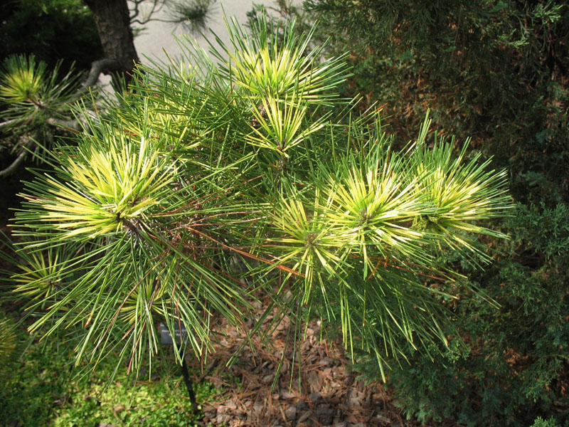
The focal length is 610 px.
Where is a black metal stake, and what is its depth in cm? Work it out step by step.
Location: (188, 383)
Opposite edges: (180, 348), (196, 413)
Span in pixels = sqrt((196 - 180)**2 + (413 - 348)**2) = 67 px
True span ~ 19.0 cm
Distance from the camera = focal length * true span / span in pixels = 610 * 19.0 / 67 = 173.0 cm
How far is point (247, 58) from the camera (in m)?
1.134
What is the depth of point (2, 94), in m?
1.668
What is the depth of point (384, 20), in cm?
159.8
